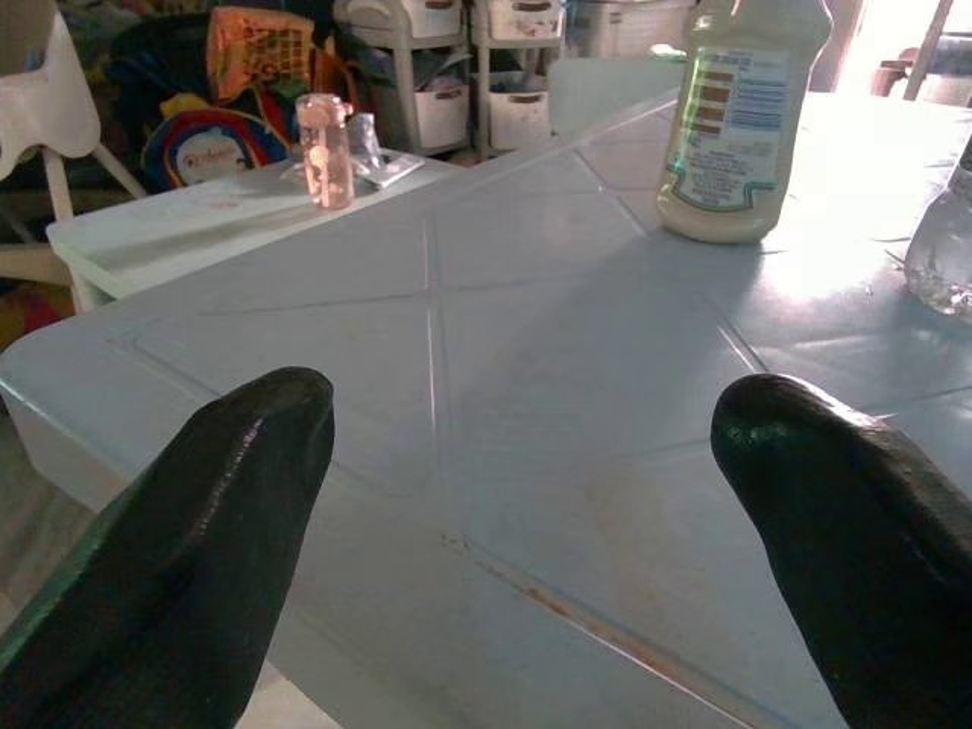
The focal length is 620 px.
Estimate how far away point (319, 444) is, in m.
0.097
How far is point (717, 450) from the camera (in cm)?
9.8
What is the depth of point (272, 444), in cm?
7.9
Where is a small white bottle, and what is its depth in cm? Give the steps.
Position in the image: (754, 49)
Edges: (678, 106), (796, 126)
Size in the image = √((796 − 678)² + (126 − 106)²) = 120 px
Actual size ≈ 5.2 cm
Distance from the camera = focal length × actual size / size in the image = 620 × 5.2 / 120 = 26.9 cm
